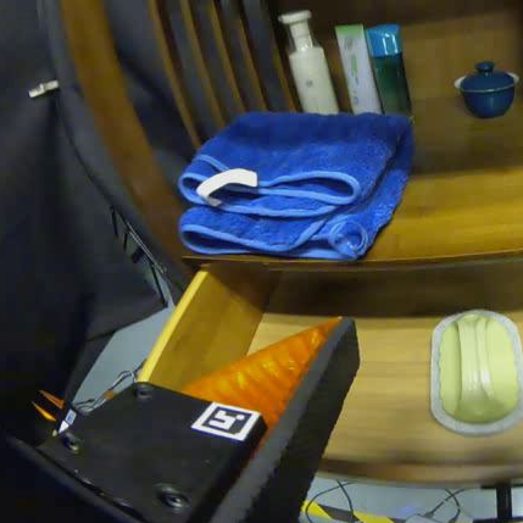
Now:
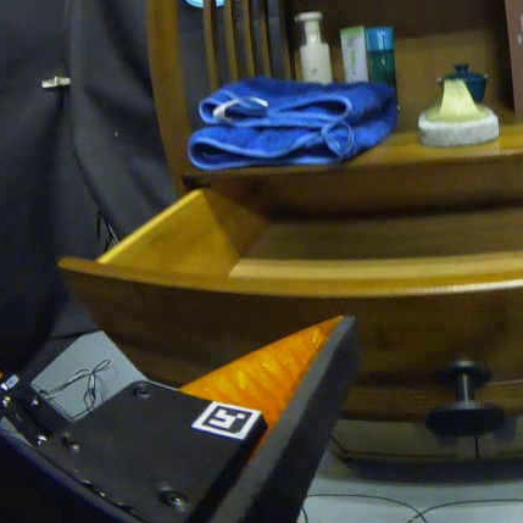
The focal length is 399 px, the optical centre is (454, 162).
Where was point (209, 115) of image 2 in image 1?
[192, 193]
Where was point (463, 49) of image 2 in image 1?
[485, 35]
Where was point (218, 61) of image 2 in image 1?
[192, 103]
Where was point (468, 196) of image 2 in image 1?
hidden
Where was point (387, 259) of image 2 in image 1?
[417, 319]
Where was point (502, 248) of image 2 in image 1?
out of view
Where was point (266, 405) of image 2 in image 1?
on the gripper
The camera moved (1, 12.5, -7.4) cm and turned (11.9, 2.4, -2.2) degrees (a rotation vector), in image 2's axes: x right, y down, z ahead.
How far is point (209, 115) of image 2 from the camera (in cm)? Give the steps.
Match in image 1: (192, 193)
Lens distortion: too large to triangulate
Depth ≈ 32.5 cm
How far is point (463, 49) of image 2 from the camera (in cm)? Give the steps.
Match in image 1: (485, 35)
Lens distortion: too large to triangulate
Depth ≈ 62.2 cm
